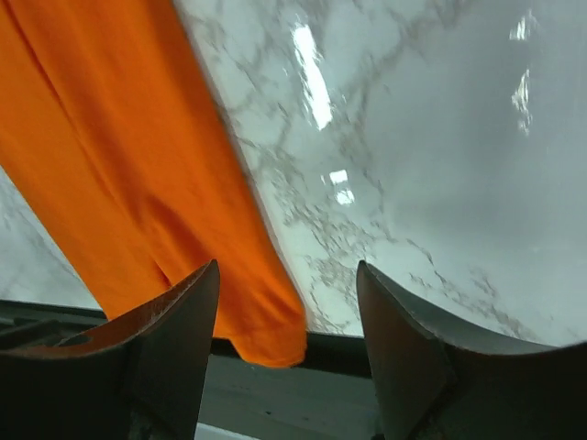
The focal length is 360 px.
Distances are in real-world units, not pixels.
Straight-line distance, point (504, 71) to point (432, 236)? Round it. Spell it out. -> seven centimetres
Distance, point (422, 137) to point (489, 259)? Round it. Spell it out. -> six centimetres
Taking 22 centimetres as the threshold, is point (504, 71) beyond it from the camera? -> nope
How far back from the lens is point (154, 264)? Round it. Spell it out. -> twenty-four centimetres
